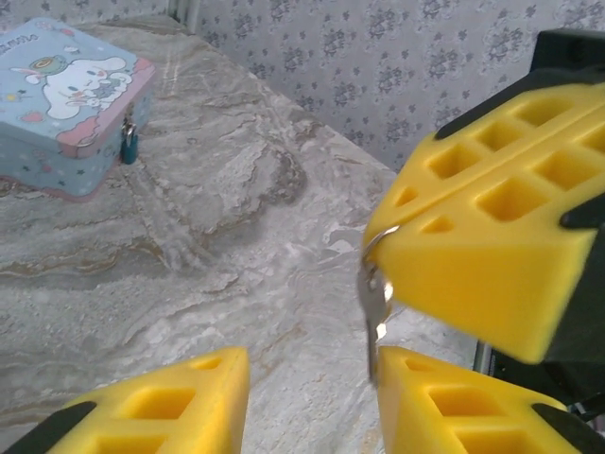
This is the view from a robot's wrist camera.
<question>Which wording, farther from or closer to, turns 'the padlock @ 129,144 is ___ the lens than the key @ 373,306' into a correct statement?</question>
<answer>farther from</answer>
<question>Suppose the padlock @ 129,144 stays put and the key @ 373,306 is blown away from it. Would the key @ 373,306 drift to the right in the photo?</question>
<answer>yes</answer>
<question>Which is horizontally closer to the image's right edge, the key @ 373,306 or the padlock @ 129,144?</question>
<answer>the key</answer>
